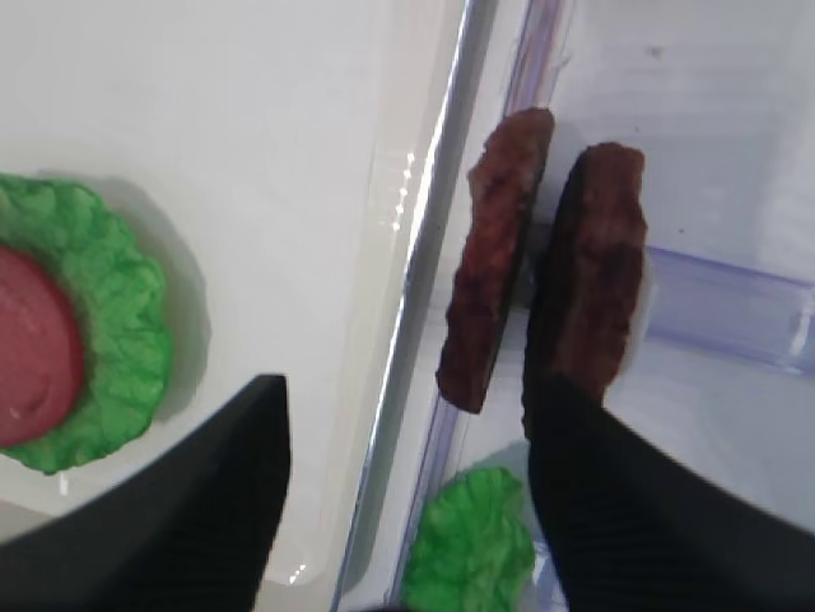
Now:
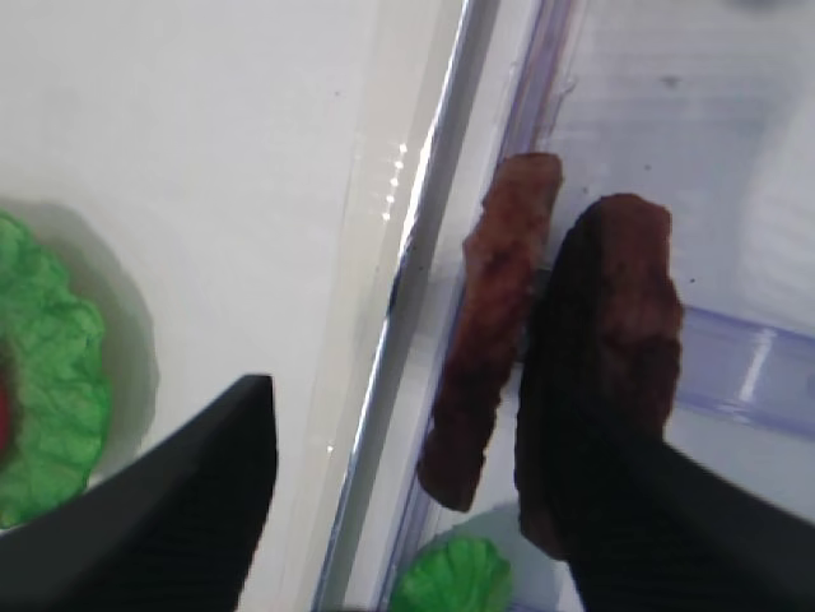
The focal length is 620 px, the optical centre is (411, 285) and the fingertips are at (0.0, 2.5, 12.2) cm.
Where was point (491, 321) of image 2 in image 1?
[491, 233]
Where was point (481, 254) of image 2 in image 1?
[482, 180]
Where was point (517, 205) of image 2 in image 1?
[512, 144]
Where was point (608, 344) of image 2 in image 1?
[583, 254]
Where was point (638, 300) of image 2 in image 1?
[608, 217]
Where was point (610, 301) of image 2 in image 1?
[587, 220]
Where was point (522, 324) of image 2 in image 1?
[519, 244]
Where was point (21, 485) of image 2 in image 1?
[93, 425]
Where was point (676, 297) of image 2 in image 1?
[642, 217]
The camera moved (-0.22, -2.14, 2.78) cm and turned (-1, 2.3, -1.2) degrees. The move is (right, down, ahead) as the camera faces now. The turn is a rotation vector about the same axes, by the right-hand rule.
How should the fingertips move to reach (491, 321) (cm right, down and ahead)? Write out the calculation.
Match in image 1: (491, 233)
Lens distortion: small
With the camera's turn undone = (491, 233) rotated by (1, -2.3, 1.2) degrees = (467, 224)
Shift in y = 224 - 321 = -97 px
Pixels from centre = 224 - 285 = -61 px
Depth = (focal length * move down - pixels from centre * move ahead) / shift = (620 * (-2.14) - (-61) * 2.78) / (-97) = (-1326.8 - (-169.58)) / (-97) = -1157.22 / (-97) = 11.9 cm
Right of the camera = (x - centre x) * depth / focal length = (491 - 411) * 11.9 / 620 = 1.5 cm
Down from the camera = (y - centre y) * depth / focal length = (321 - 285) * 11.9 / 620 = 0.7 cm
From the fingertips = (right, down, depth) - fingertips = (1.5, 0.7, 11.9) - (0.0, 2.5, 12.2) = (1.5, -1.8, -0.3) cm
Would closing now pinch that exact spot? no
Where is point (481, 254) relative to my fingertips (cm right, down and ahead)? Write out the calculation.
Match in image 1: (482, 180)
Lens distortion: small
With the camera's turn undone = (482, 180) rotated by (1, -2.3, 1.2) degrees = (459, 171)
Shift in y = 171 - 254 = -83 px
Pixels from centre = 171 - 285 = -114 px
Depth = (focal length * move down - pixels from centre * move ahead) / shift = (620 * (-2.14) - (-114) * 2.78) / (-83) = (-1326.8 - (-316.92)) / (-83) = -1009.88 / (-83) = 12.2 cm
Right of the camera = (x - centre x) * depth / focal length = (481 - 411) * 12.2 / 620 = 1.4 cm
Down from the camera = (y - centre y) * depth / focal length = (254 - 285) * 12.2 / 620 = -0.6 cm
From the fingertips = (right, down, depth) - fingertips = (1.4, -0.6, 12.2) - (0.0, 2.5, 12.2) = (1.4, -3.1, 0.0) cm
Would closing now pinch that exact spot? no
